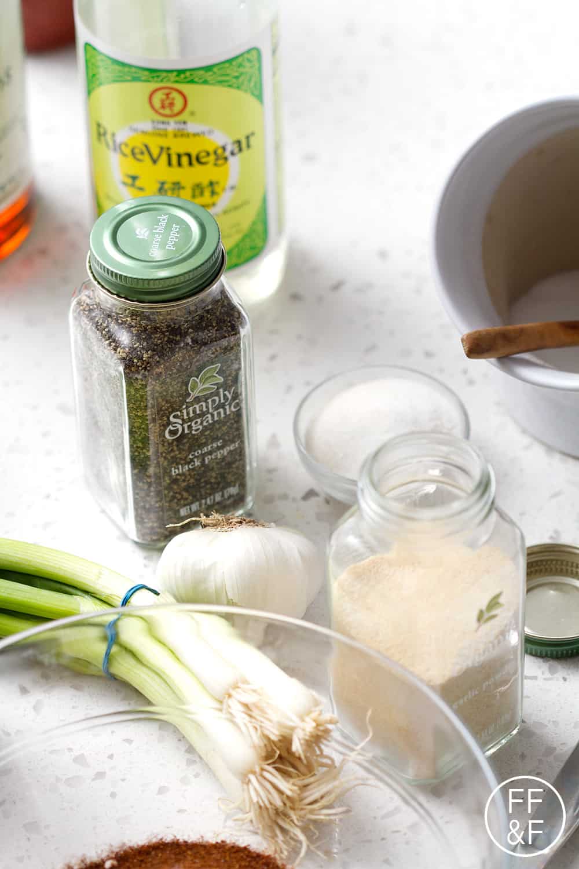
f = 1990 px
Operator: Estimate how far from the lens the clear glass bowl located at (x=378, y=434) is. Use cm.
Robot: 70.0cm
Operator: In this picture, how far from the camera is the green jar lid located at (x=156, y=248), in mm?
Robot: 621mm
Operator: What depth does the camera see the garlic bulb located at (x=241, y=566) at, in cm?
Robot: 63.3cm
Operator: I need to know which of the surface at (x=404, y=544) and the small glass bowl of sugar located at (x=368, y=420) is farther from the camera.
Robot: the small glass bowl of sugar located at (x=368, y=420)
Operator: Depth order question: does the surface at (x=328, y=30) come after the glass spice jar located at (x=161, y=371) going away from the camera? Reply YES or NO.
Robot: YES
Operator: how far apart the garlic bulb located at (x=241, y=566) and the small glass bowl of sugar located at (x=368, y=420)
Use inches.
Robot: 3.8in
